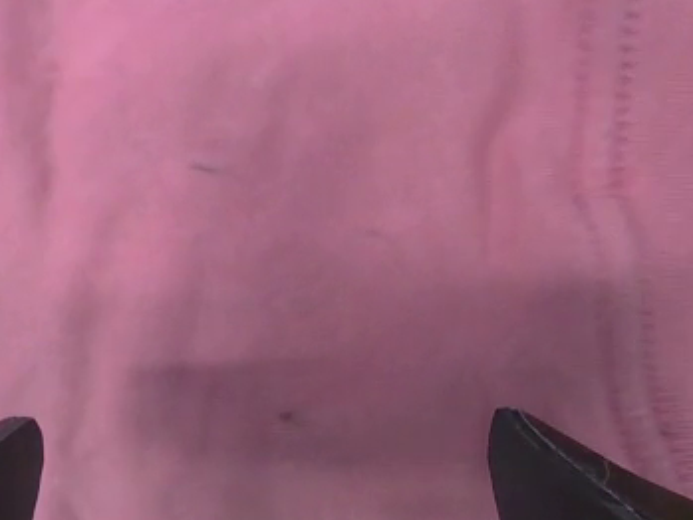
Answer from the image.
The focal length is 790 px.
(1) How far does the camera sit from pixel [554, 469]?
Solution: Roughly 115 millimeters
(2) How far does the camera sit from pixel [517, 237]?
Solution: Roughly 159 millimeters
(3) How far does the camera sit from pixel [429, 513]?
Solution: Roughly 168 millimeters
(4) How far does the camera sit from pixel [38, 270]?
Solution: Roughly 175 millimeters
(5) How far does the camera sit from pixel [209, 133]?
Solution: Roughly 166 millimeters
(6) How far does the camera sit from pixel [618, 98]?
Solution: Roughly 154 millimeters
